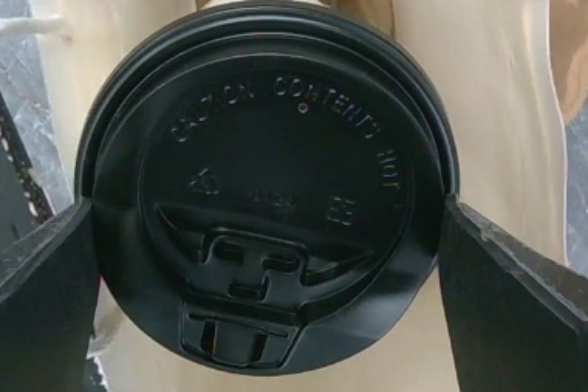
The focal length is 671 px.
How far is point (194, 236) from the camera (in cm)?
14.7
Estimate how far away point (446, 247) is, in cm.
14.0
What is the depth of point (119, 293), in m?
0.150
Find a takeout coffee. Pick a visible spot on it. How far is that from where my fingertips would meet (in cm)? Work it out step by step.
Where the fingertips would meet: pixel (271, 217), depth ≈ 15.0 cm
Takeout coffee: pixel (268, 177), depth ≈ 14.3 cm
Ahead = object depth - fingertip depth = 14.3 - 15.0 = -0.7 cm
Right of the fingertips ≈ -0.1 cm
Down from the fingertips ≈ -0.9 cm
Straight-line distance = sqrt(ahead^2 + right^2 + down^2) = sqrt((-0.7)^2 + (-0.1)^2 + (-0.9)^2) = 1.1 cm
